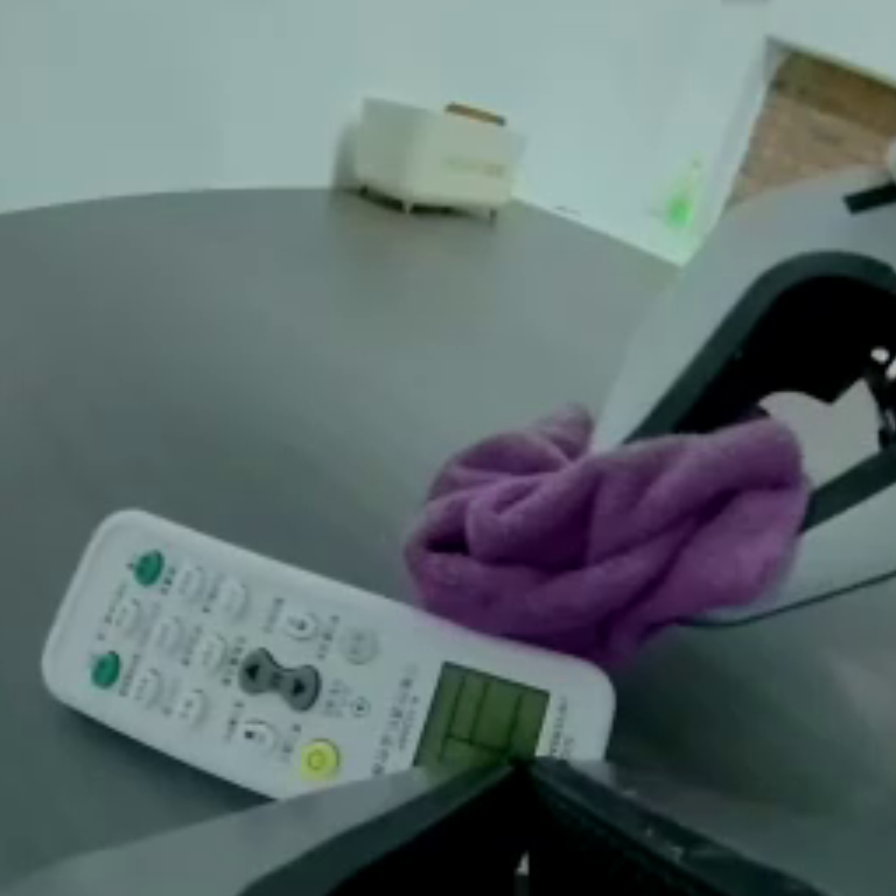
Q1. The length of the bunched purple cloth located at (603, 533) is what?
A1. 0.083 m.

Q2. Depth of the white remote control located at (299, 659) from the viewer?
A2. 0.106 m.

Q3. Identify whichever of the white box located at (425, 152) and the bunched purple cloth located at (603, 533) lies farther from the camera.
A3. The white box.

